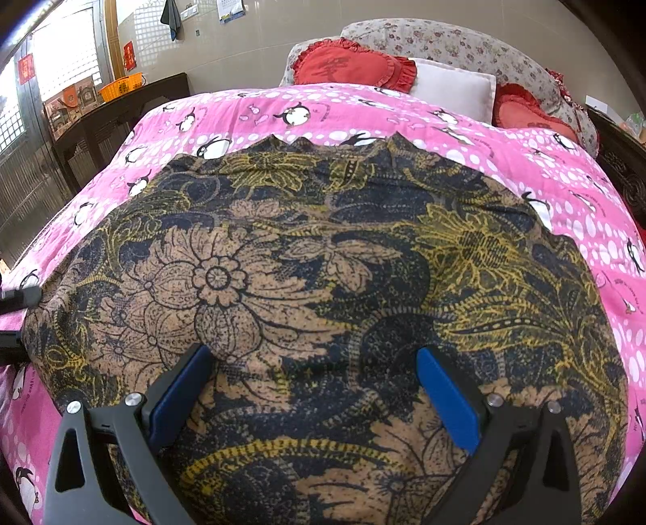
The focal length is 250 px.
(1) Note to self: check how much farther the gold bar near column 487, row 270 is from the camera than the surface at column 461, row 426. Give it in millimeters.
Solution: No gold bar in this image.
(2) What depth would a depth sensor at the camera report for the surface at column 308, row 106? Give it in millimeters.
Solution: 252 millimeters.
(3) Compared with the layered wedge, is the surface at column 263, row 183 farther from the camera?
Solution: Not found.
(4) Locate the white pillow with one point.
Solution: column 452, row 87
